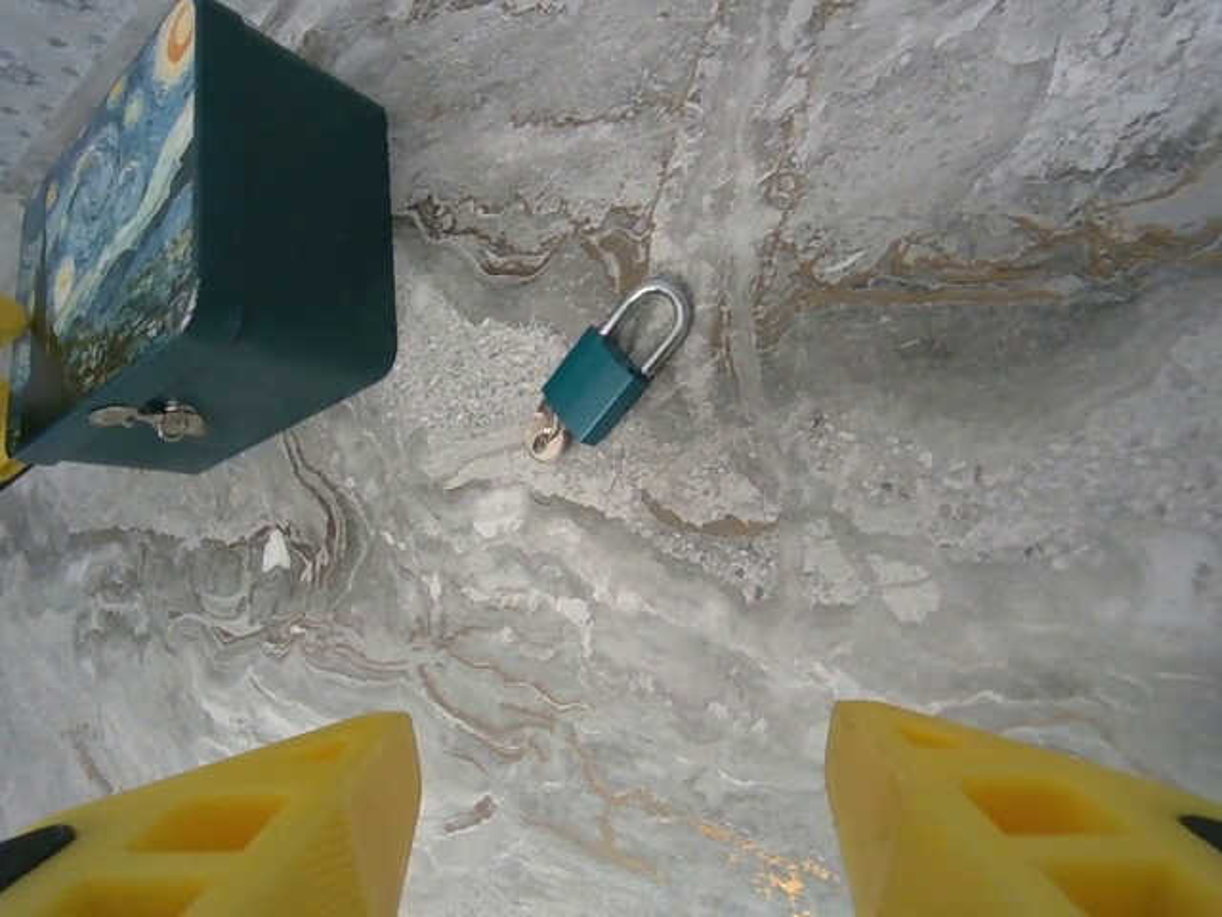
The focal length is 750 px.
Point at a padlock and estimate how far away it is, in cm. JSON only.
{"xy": [592, 390], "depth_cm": 20.5}
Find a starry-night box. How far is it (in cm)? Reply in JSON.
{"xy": [205, 277], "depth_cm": 22.0}
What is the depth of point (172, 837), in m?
0.07
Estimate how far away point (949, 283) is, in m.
0.16
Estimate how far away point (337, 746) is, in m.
0.08
